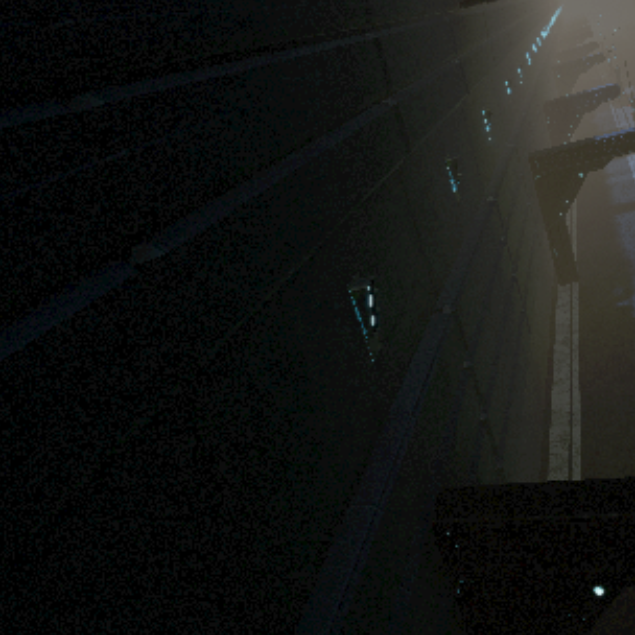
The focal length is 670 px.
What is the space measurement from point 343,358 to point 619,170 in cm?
3394

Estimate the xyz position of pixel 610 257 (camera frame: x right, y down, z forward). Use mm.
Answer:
(11159, -2332, 24890)

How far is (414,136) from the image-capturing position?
9524 millimetres

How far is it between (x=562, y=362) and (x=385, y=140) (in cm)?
1313

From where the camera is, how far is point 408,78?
9778 millimetres

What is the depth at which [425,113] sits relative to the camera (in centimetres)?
1032

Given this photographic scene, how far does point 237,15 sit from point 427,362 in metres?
4.97

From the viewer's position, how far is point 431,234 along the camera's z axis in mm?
10271

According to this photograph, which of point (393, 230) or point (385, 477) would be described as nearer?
point (385, 477)

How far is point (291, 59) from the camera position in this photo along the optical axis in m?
6.04

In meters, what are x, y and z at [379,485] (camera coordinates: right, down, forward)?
(0.61, 1.58, 6.60)

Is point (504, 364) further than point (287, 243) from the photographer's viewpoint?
Yes

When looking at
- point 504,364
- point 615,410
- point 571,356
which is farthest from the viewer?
point 571,356

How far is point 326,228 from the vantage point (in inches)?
243

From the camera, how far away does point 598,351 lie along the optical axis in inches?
753

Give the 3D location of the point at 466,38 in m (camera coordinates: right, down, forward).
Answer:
(3.58, -6.66, 15.24)

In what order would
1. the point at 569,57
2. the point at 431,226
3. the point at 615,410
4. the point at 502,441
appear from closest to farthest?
the point at 431,226 → the point at 502,441 → the point at 615,410 → the point at 569,57

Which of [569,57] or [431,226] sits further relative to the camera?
[569,57]

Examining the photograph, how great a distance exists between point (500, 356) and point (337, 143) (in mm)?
6946

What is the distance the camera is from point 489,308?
12287mm

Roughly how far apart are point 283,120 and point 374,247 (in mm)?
2571

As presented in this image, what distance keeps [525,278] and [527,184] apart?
5.34 meters

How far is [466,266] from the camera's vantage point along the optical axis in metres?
11.5
